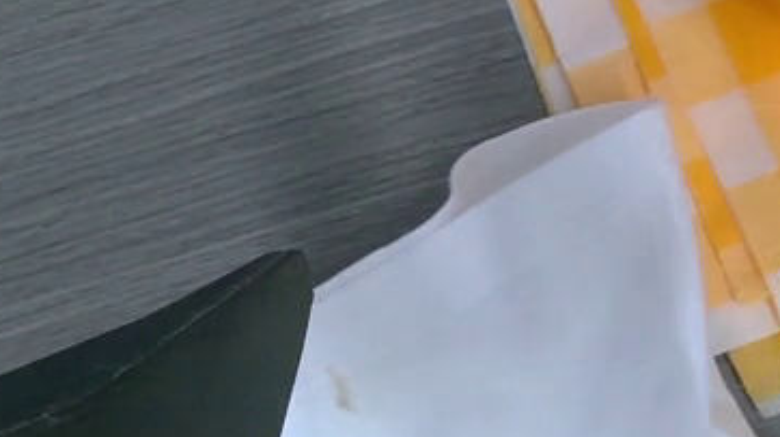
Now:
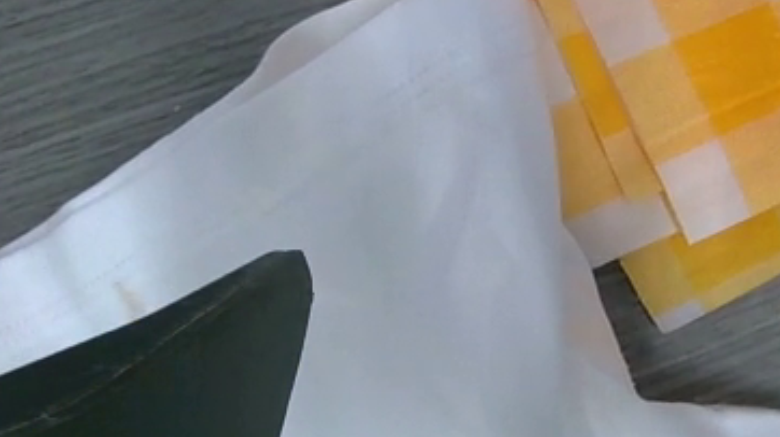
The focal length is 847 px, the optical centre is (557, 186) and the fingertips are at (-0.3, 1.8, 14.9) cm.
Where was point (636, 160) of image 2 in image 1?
[747, 269]
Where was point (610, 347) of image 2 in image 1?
[743, 426]
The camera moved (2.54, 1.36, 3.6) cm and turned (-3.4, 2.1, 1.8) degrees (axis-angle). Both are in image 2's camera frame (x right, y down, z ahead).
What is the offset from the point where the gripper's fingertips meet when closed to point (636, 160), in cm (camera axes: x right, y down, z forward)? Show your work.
In image 1: (747, 269)
Lens distortion: small
Corrected for the turn = (747, 269) rotated by (3.4, -2.1, -1.8) degrees = (716, 213)
Shift in x = 716 - 636 = 80 px
Pixels from centre = 716 - 557 = 159 px
Depth = (focal length * move right - pixels from centre * move ahead) / shift = (847 * 2.54 - 159 * 3.6) / 80 = (2151.38 - 572.4) / 80 = 1578.98 / 80 = 19.7 cm
Right of the camera = (x - centre x) * depth / focal length = (636 - 557) * 19.7 / 847 = 1.8 cm
Down from the camera = (y - centre y) * depth / focal length = (160 - 186) * 19.7 / 847 = -0.6 cm
From the fingertips = (right, down, depth) - fingertips = (1.8, -0.6, 19.7) - (-0.3, 1.8, 14.9) = (2.1, -2.4, 4.8) cm
Would closing now pinch that exact spot? no
